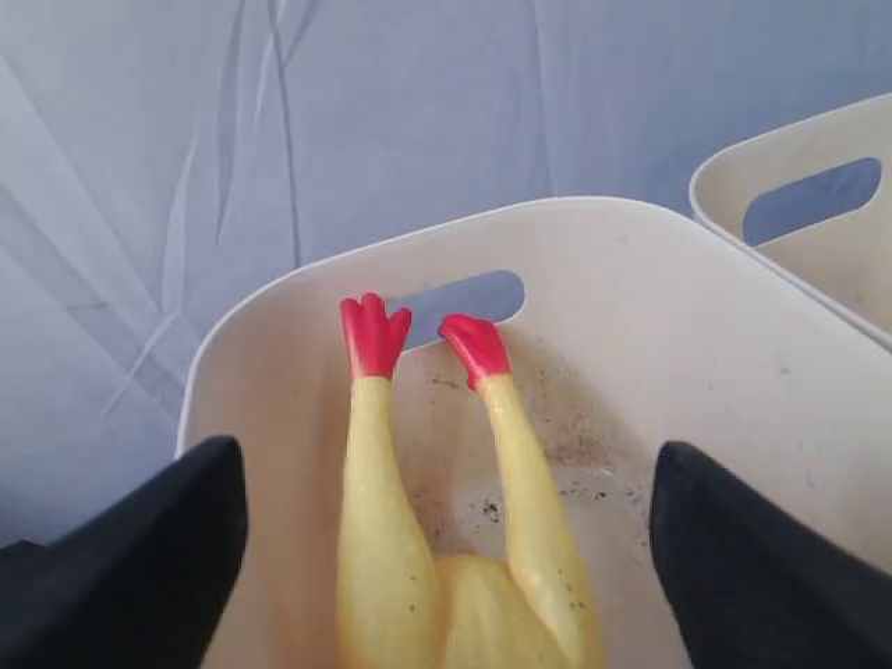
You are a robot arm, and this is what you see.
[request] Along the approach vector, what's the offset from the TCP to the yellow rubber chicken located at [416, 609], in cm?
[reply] 5.6 centimeters from the fingertips.
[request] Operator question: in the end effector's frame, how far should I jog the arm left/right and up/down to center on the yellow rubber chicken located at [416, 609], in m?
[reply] Move the gripper 0.010 meters to the left and 0.082 meters down.
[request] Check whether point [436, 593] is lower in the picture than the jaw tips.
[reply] Yes.
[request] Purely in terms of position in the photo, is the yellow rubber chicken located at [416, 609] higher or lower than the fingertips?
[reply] The yellow rubber chicken located at [416, 609] is lower in the photo.
